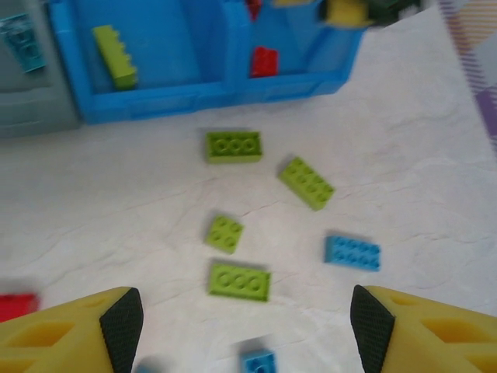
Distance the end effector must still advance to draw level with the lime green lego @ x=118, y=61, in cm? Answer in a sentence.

Measured along the approach axis, the fingertips are short of the lime green lego @ x=118, y=61 by 27.7 centimetres.

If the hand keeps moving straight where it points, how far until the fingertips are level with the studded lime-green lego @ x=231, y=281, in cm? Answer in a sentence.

In the pointing direction, the distance still to close between the jaws and the studded lime-green lego @ x=231, y=281 is 17.1 centimetres.

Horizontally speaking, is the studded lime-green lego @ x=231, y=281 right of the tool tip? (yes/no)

No.

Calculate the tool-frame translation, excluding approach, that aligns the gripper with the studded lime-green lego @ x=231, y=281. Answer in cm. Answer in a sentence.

The alignment correction needed for the studded lime-green lego @ x=231, y=281 in the tool frame is 1.3 centimetres left and 15.1 centimetres down.

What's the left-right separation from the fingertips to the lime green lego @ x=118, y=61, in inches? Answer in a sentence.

Seen from the wrist camera, the lime green lego @ x=118, y=61 is offset from the fingertips by 5.2 inches left.

